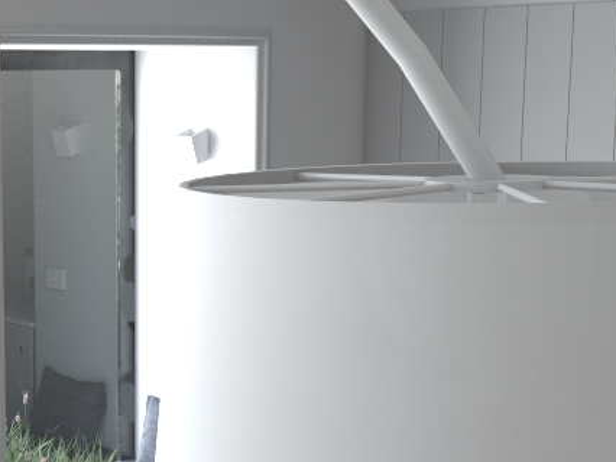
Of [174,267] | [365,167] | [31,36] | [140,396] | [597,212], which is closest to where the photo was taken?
[597,212]

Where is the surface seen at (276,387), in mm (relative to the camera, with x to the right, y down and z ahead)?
(-17, 85, 702)

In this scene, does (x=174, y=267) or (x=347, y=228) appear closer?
(x=347, y=228)

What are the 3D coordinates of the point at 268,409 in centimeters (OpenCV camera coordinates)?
(-2, 10, 70)

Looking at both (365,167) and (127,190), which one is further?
(127,190)

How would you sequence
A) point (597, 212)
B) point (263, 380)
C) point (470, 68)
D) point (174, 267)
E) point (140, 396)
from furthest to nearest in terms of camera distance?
point (140, 396), point (470, 68), point (174, 267), point (263, 380), point (597, 212)

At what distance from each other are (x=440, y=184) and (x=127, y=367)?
3954 millimetres

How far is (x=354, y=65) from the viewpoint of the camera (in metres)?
4.57

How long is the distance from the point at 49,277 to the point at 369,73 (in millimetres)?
1327

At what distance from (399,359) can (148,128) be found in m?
3.95

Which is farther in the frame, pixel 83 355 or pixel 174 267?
pixel 83 355

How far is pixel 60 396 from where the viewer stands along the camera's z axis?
443 centimetres

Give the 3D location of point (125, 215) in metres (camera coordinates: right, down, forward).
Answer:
(-0.66, -0.06, 4.59)

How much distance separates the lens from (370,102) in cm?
462

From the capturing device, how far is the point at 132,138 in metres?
4.58

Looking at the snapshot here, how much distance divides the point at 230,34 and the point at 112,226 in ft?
2.95

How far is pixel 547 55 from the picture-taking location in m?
4.19

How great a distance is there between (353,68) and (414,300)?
3.95 m

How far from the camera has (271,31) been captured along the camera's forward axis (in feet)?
13.8

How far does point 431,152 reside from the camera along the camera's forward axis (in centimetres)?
448

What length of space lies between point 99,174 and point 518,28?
1466mm

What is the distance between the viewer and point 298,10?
14.2ft

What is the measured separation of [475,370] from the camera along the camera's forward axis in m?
0.66
